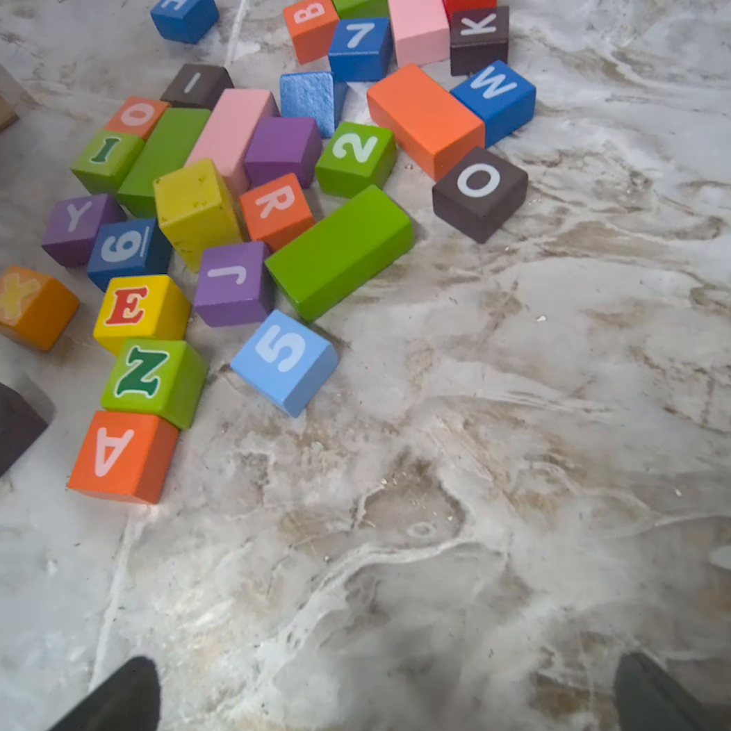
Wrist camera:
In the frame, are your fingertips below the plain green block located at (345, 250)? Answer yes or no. yes
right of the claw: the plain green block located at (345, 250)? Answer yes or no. no
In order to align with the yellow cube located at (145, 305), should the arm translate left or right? left
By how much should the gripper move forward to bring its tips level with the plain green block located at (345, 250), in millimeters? roughly 141 millimeters
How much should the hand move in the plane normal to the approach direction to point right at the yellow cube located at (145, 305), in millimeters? left: 103 millimeters, then up: 39 millimeters
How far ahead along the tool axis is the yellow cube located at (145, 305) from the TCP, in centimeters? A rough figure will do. roughly 13 centimeters
